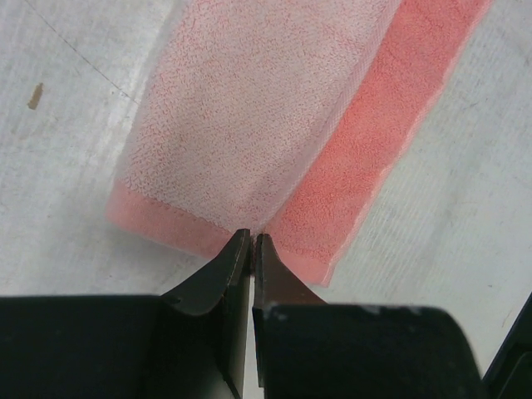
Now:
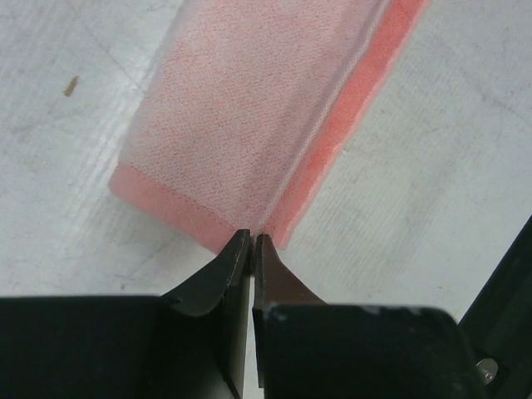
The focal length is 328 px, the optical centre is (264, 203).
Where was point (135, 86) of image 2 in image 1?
[114, 89]
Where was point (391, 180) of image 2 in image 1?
[427, 169]
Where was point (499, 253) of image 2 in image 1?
out of view
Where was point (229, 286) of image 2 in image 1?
on the gripper
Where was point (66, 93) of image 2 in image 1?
[31, 105]
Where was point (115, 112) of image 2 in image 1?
[94, 123]
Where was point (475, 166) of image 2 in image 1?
[521, 143]
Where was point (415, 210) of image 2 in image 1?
[456, 201]
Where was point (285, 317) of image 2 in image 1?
on the gripper
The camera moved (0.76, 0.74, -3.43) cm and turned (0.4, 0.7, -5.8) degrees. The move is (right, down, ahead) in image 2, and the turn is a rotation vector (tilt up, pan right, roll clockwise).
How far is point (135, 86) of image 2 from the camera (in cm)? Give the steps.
Same point in image 1: (114, 89)
Lens distortion: small
Corrected for the turn = (114, 89) rotated by (-0.4, -0.7, 5.8) degrees = (122, 76)
Parallax in x = 122 - 135 = -13 px
Pixels from centre = 122 - 264 = -142 px
Depth = (focal length * move right - pixels from centre * move ahead) / parallax = (328 * 0.76 - (-142) * (-3.43)) / (-13) = (249.28 - 487.06) / (-13) = -237.78 / (-13) = 18.3 cm
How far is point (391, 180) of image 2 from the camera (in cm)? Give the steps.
Same point in image 1: (427, 169)
Lens distortion: small
Corrected for the turn = (427, 169) rotated by (-0.4, -0.7, 5.8) degrees = (424, 188)
Parallax in x = 424 - 391 = 33 px
Pixels from centre = 424 - 264 = 160 px
Depth = (focal length * move right - pixels from centre * move ahead) / parallax = (328 * 0.76 - 160 * (-3.43)) / 33 = (249.28 - (-548.8)) / 33 = 798.08 / 33 = 24.2 cm
